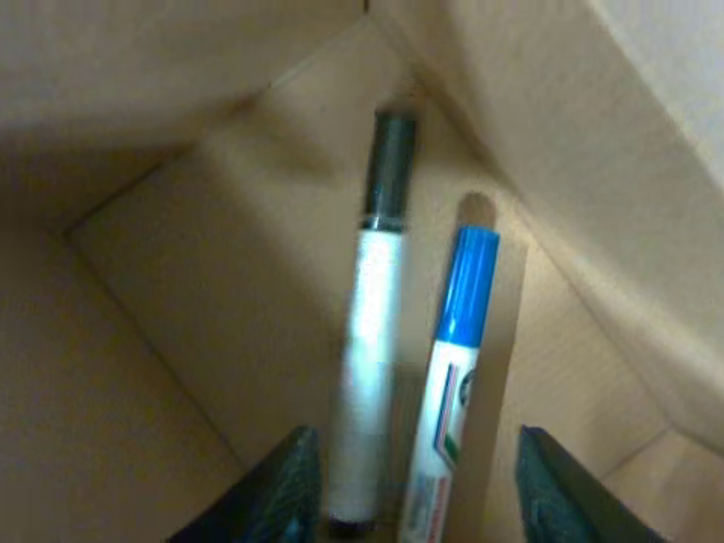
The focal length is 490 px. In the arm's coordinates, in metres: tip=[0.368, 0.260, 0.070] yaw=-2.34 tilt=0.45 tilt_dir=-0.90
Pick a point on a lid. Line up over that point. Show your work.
Lid: at (477, 243)
Spot straight below the gripper: (407, 373)
Gap right in the picture ≈ 0.022 m
Gap up in the picture ≈ 0.045 m
Picture right, in the arm's axes = (cos(yaw), sin(yaw)) = (cos(-2.34), sin(-2.34)) = (-0.696, -0.718)
Picture up, in the arm's axes = (-sin(yaw), cos(yaw)) = (0.718, -0.696)
Move = gap right · picture right + gap up · picture up = 0.022 · (-0.696, -0.718) + 0.045 · (0.718, -0.696) = (0.017, -0.047) m
New position = tip + move = (0.368, 0.260) + (0.017, -0.047) = (0.385, 0.213) m
Length of the move = √(0.017² + (-0.047)²) = 0.050 m
Lined up before moving (within 0.02 m)? 0.050 ≥ 0.02, so no
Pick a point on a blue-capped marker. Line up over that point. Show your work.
Blue-capped marker: at (460, 329)
Spot straight below the gripper: (407, 373)
Gap right in the picture ≈ 0.017 m
Gap up in the picture ≈ 0.017 m
Picture right, in the arm's axes = (cos(yaw), sin(yaw)) = (cos(-2.34), sin(-2.34)) = (-0.696, -0.718)
Picture up, in the arm's axes = (-sin(yaw), cos(yaw)) = (0.718, -0.696)
Move = gap right · picture right + gap up · picture up = 0.017 · (-0.696, -0.718) + 0.017 · (0.718, -0.696) = (0.000, -0.024) m
New position = tip + move = (0.368, 0.260) + (0.000, -0.024) = (0.368, 0.236) m
Length of the move = √(0.000² + (-0.024)²) = 0.024 m
Lined up before moving (within 0.02 m)? 0.024 ≥ 0.02, so no
